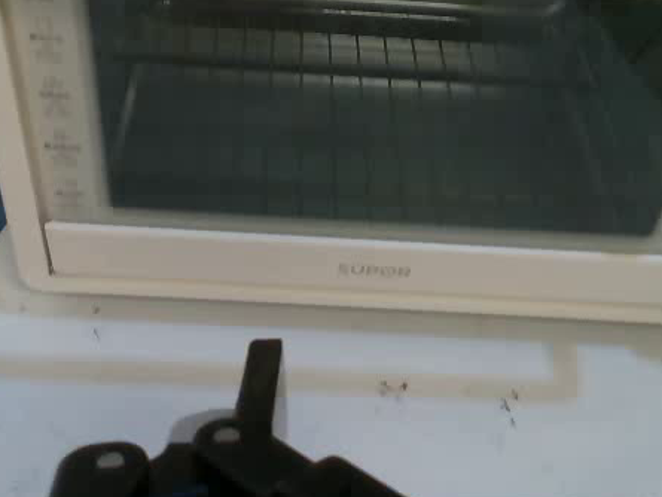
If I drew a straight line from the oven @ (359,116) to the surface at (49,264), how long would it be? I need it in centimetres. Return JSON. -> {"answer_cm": 19.4}
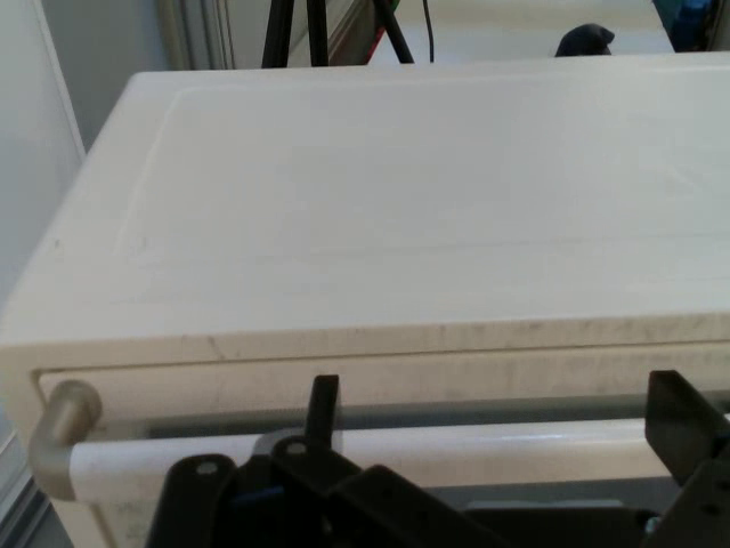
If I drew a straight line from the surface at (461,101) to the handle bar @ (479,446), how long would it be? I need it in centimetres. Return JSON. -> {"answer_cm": 28.9}
